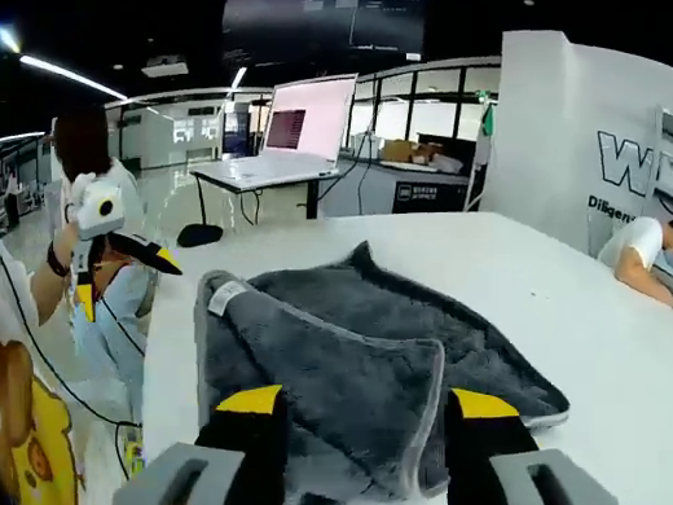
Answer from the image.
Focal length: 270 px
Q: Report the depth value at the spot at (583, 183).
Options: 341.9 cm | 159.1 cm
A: 159.1 cm
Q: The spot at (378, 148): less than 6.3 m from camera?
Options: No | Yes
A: Yes
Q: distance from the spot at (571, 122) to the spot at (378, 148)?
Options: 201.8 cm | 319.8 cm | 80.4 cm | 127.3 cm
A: 201.8 cm
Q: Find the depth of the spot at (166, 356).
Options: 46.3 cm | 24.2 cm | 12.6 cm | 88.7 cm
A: 24.2 cm
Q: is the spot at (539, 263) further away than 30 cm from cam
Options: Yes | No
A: Yes
